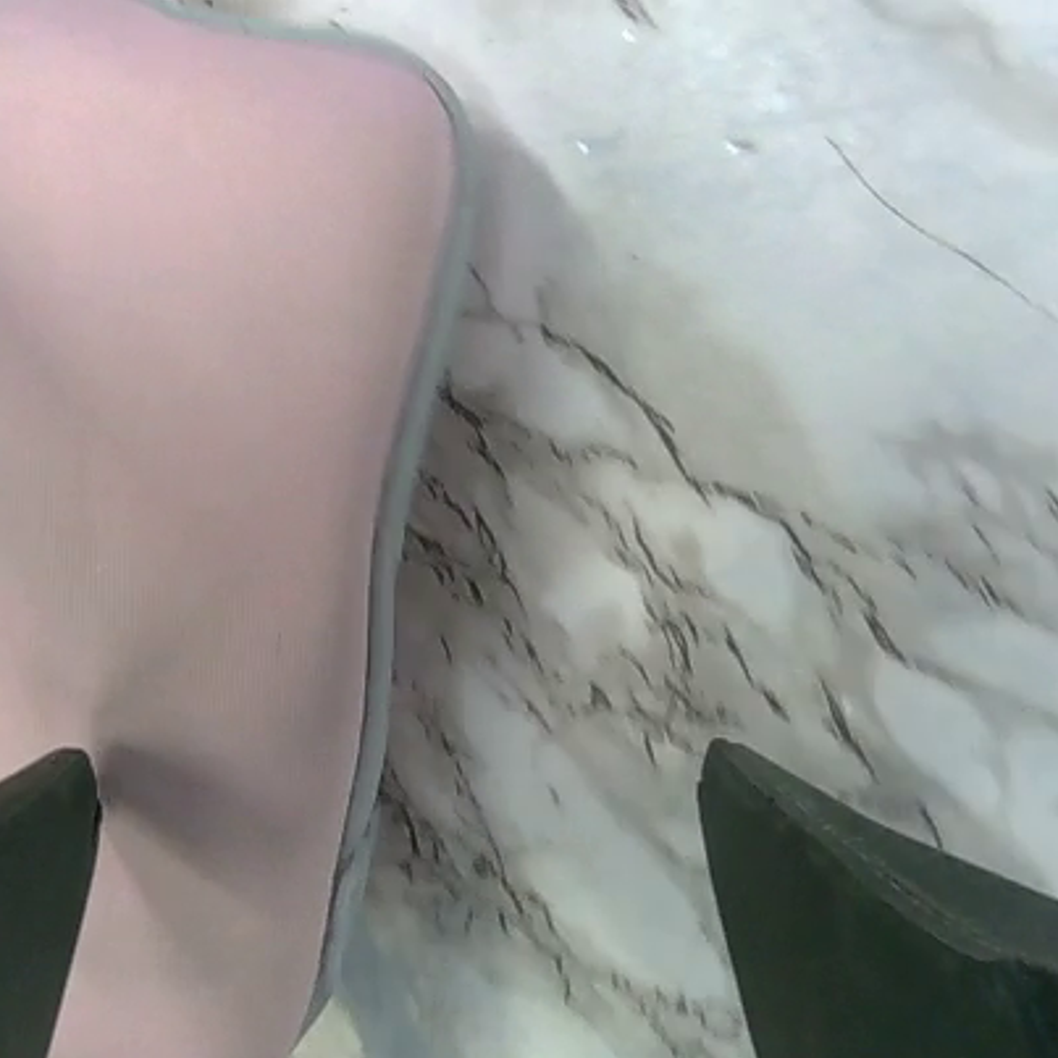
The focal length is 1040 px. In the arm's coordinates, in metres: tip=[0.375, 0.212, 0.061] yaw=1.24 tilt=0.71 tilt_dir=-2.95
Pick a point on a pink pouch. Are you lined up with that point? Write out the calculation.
Pink pouch: at (203, 221)
Where the gripper would land, going straight down: (502, 681)
Gap right in the picture: about -0.018 m
Gap up in the picture: about 0.074 m
Picture right, in the arm's axes = (cos(yaw), sin(yaw)) = (cos(1.24), sin(1.24)) = (0.325, 0.946)
Picture up, in the arm's axes = (-sin(yaw), cos(yaw)) = (-0.946, 0.325)
Move = gap right * picture right + gap up * picture up = -0.018 * (0.325, 0.946) + 0.074 * (-0.946, 0.325) = (-0.076, 0.007) m
Goal = tip + move = (0.375, 0.212) + (-0.076, 0.007) = (0.299, 0.219) m
Length of the move = sqrt((-0.076)^2 + 0.007^2) = 0.076 m
Lined up (within 0.02 m)? 0.076 >= 0.02, so no
